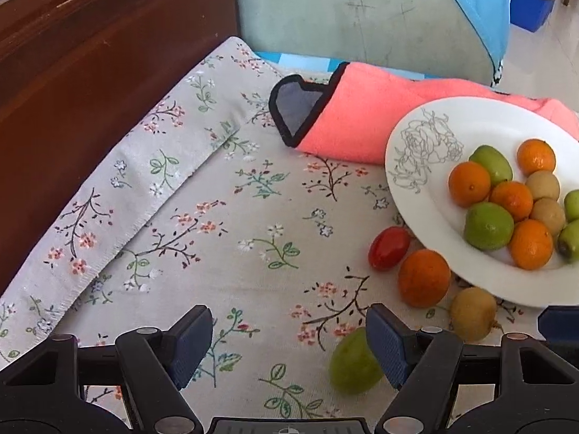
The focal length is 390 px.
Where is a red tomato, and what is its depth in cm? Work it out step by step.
Pixel: (389, 247)
Edges: (370, 266), (407, 230)
Apparent size = √((407 − 370)² + (266 − 230)²) = 52 px
True size ≈ 3.1 cm
Depth = focal length × true size ÷ apparent size = 390 × 3.1 ÷ 52 = 23.2 cm
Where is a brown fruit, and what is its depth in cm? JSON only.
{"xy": [474, 312], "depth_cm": 18.7}
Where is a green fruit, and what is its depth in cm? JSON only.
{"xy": [355, 362], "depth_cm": 17.5}
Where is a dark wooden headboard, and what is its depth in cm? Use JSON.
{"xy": [28, 93], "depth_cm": 18.7}
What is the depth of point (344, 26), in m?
0.409
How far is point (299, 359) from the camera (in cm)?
19.6
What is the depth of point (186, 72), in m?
0.348
